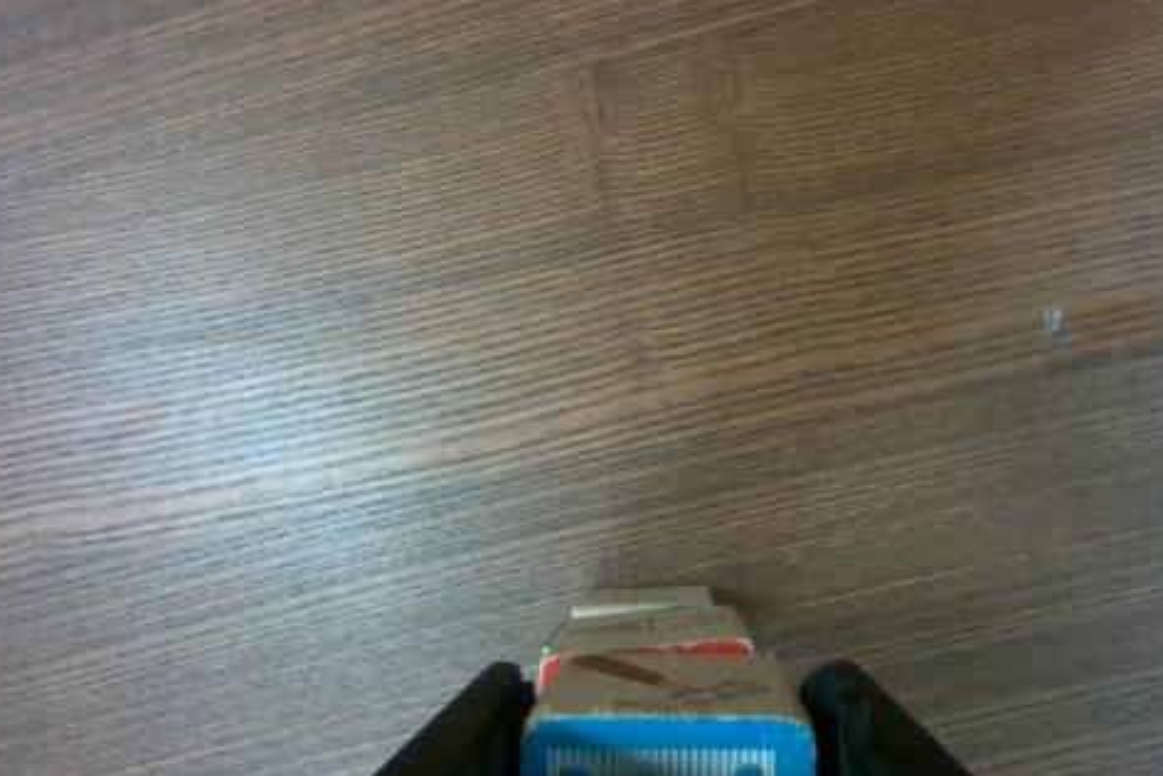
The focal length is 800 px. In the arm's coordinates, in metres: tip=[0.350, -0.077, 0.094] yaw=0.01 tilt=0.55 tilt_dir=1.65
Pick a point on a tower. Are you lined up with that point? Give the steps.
Tower: pixel (666, 713)
Spot straight below the gripper: (670, 703)
Gap right in the picture ≈ 0.001 m
Gap up in the picture ≈ 0.003 m
Picture right, in the arm's axes = (cos(yaw), sin(yaw)) = (cos(0.01), sin(0.01)) = (1.000, 0.010)
Picture up, in the arm's axes = (-sin(yaw), cos(yaw)) = (-0.010, 1.000)
Move = gap right × picture right + gap up × picture up = 0.001 × (1.000, 0.010) + 0.003 × (-0.010, 1.000) = (0.001, 0.003) m
New position = tip + move = (0.350, -0.077) + (0.001, 0.003) = (0.351, -0.074) m
Length of the move = √(0.001² + 0.003²) = 0.003 m
Lined up (within 0.02 m)? 0.003 < 0.02, so yes
